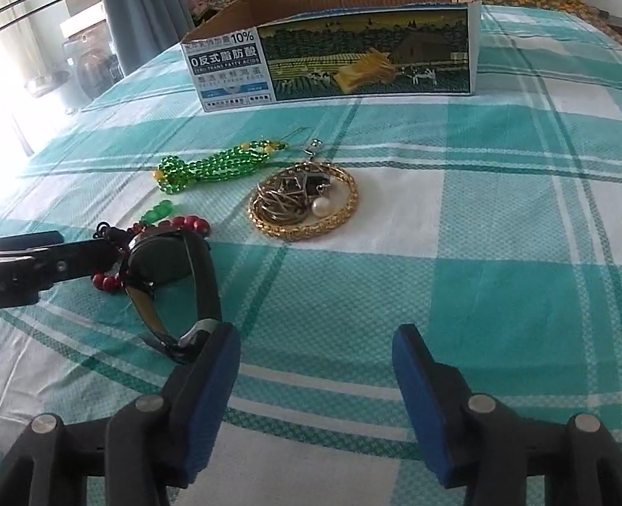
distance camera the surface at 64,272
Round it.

Approximately 15 cm.

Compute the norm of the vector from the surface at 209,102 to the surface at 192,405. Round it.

Approximately 35 cm.

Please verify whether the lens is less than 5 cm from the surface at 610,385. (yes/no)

No.

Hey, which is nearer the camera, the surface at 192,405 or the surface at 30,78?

The surface at 192,405.

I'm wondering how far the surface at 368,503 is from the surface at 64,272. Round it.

Approximately 16 cm.

